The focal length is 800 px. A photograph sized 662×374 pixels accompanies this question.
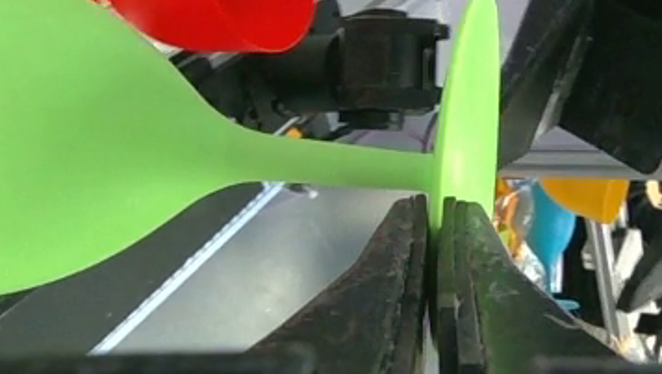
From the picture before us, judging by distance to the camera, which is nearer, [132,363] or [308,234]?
[132,363]

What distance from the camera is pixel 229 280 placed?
630 millimetres

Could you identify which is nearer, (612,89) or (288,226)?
(612,89)

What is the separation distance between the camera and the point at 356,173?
0.141 meters

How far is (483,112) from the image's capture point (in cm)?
15.5

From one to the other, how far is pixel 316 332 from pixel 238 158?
0.208 feet

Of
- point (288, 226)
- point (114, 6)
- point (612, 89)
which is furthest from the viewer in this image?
point (288, 226)

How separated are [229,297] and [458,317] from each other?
55.2cm

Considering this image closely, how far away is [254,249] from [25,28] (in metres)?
0.520

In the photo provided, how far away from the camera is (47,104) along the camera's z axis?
0.448 ft

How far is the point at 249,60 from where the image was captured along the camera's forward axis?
0.628 m

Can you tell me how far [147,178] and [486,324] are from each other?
7.7 cm

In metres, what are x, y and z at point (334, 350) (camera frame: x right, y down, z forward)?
(0.001, 0.016, 0.079)

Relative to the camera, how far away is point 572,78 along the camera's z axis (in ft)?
0.872

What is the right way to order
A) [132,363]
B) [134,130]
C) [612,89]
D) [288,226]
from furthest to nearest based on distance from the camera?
[288,226]
[612,89]
[134,130]
[132,363]

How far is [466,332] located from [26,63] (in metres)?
0.089

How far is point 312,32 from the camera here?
69.8 centimetres

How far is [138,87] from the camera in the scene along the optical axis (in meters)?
0.142

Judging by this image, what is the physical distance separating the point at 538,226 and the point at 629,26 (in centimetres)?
81.1

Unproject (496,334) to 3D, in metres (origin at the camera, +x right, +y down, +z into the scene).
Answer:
(0.017, 0.015, 0.082)

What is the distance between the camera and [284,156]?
0.142 meters

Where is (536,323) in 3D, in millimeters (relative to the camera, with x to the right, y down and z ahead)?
(22, 15, 84)
